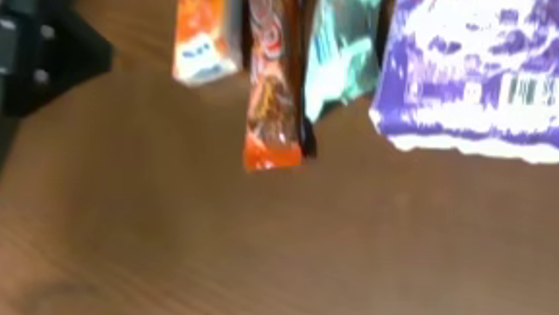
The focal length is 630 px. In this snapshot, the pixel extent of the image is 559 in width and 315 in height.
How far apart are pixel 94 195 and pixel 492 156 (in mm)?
332

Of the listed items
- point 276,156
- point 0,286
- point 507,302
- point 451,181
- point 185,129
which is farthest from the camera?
point 0,286

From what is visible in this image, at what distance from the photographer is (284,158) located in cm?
42.3

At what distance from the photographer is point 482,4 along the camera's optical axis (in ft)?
1.030

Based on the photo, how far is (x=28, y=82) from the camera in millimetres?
310

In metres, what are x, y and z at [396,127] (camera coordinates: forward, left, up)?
(0.346, -0.066, 0.017)

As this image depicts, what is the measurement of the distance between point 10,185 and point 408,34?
42.3 cm

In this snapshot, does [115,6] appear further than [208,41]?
Yes

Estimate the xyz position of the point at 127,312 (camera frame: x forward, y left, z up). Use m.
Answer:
(0.486, 0.113, -0.116)

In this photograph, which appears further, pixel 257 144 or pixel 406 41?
pixel 257 144

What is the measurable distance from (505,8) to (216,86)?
249 mm

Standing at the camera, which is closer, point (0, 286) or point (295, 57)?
point (295, 57)

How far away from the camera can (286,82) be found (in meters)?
0.431

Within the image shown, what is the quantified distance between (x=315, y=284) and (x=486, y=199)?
12.2 centimetres

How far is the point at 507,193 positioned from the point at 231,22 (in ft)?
0.783

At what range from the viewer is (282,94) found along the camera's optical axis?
428 mm

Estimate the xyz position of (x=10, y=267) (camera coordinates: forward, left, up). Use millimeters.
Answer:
(576, 233, -96)

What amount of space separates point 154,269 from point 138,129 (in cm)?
11.9

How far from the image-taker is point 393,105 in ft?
1.127

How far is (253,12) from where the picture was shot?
468 mm

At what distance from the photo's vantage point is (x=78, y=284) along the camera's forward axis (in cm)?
52.3

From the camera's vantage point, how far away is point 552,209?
33.1cm

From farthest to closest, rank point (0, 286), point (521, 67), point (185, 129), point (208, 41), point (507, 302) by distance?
point (0, 286)
point (185, 129)
point (208, 41)
point (507, 302)
point (521, 67)
